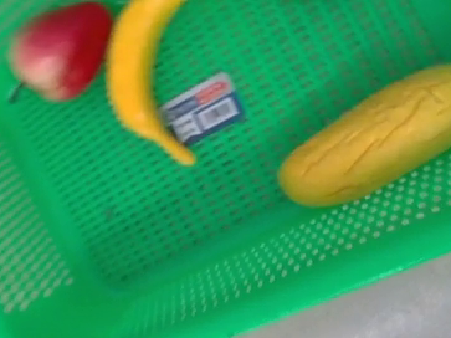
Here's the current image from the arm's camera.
Of the two, the red fruit near (59, 50) and the green basket, which one is farther back?
green basket

I'm curious how wide the red fruit near (59, 50) is. Measure in mm. Roughly is fine.
54

I want to know how far the yellow oblong fruit near (424, 113) is from the camera. Measure in mm. Roughly is fine.
256

Let me check the distance from the yellow oblong fruit near (424, 113) to the red fruit near (59, 50). Measure in mm. Roughly is fine.
221

